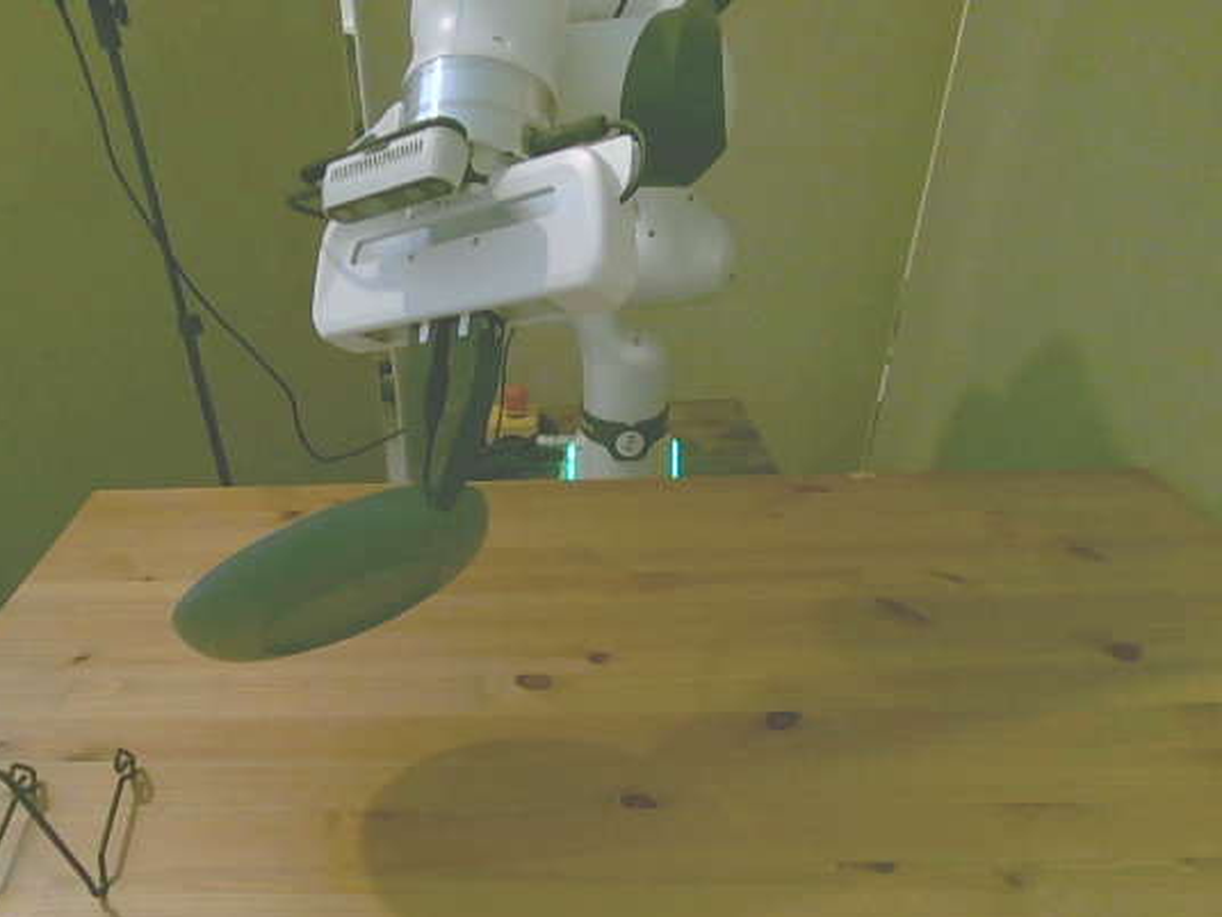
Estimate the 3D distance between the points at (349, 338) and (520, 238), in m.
0.144
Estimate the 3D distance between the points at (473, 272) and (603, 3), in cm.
35.9
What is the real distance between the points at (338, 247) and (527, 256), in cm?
13.9
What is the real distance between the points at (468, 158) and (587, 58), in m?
0.126
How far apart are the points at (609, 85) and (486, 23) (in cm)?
9.5
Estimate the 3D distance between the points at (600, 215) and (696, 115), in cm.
15.7
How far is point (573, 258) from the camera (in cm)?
40.7
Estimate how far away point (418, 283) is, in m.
0.466
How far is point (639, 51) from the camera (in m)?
0.501
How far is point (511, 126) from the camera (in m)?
0.442
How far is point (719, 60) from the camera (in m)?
0.502
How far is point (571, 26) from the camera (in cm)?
52.6
